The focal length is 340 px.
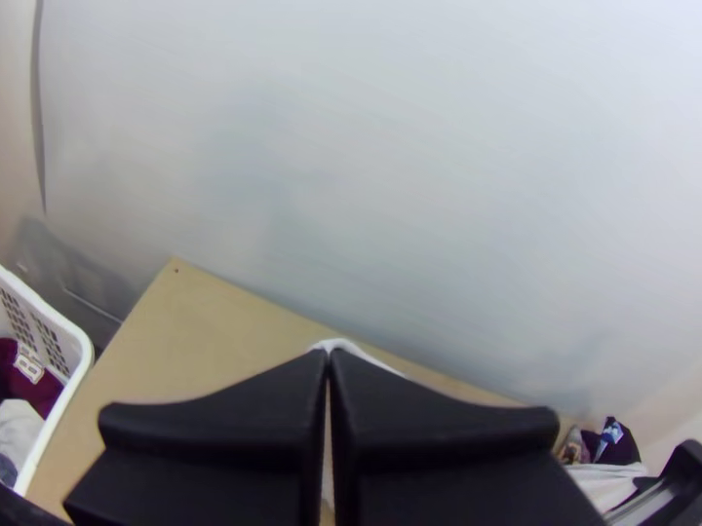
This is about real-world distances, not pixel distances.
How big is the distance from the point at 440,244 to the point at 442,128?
0.18 meters

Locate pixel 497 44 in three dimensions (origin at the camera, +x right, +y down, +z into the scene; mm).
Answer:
(173, -250, 299)

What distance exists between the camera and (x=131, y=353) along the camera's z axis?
1.336ft

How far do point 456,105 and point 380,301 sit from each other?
345 millimetres

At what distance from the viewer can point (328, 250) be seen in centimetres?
52.2

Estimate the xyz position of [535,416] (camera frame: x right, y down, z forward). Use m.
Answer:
(0.029, 0.023, 0.042)

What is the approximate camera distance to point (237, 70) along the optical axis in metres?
0.35

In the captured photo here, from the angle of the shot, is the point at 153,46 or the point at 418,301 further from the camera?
the point at 418,301

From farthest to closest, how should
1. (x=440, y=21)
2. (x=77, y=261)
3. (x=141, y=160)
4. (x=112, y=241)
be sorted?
(x=77, y=261), (x=112, y=241), (x=141, y=160), (x=440, y=21)

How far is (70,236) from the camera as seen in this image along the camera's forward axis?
0.57m

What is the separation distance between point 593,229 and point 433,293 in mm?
295

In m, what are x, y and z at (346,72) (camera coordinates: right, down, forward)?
(-0.002, -0.223, 0.349)

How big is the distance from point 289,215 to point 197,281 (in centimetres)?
21.3

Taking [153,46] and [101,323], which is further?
[101,323]

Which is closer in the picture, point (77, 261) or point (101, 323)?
point (77, 261)

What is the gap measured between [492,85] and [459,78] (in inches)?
1.64

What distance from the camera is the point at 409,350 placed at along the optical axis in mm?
653

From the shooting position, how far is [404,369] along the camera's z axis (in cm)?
61.3

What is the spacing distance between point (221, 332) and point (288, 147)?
304mm

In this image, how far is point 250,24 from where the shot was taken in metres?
0.32

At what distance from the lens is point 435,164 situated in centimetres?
41.2

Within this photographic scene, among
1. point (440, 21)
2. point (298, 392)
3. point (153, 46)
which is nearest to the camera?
point (298, 392)

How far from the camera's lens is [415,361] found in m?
0.68
